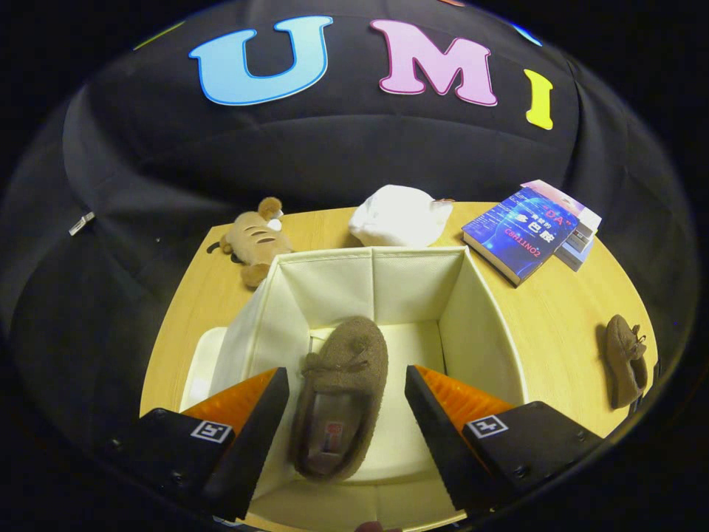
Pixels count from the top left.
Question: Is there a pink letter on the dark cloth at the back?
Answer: Yes, a pink letter M is on the dark cloth.

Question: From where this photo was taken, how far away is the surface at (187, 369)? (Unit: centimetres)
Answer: 28.6

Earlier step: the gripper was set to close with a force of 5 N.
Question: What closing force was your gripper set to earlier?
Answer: 5 N

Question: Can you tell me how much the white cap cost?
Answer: No, I can't tell what the cap cost from this photo.

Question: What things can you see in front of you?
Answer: I can see a cream fabric bin, two brown shoes, a plush toy, a white cap, a blue book, a wooden table and colourful letters on a black cloth.

